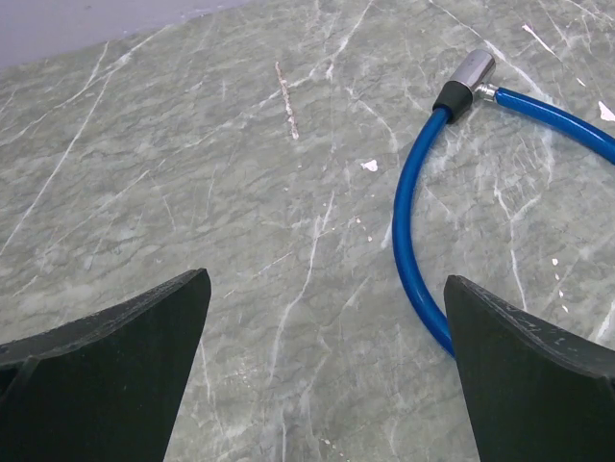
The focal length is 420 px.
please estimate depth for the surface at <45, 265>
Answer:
About 12.0 inches.
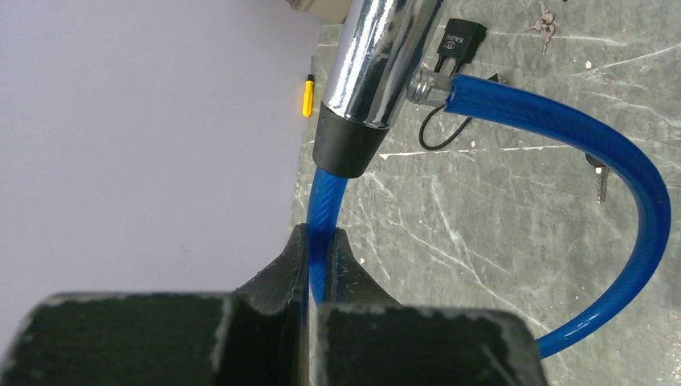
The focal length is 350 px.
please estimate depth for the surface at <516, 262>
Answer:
About 15.0 inches.
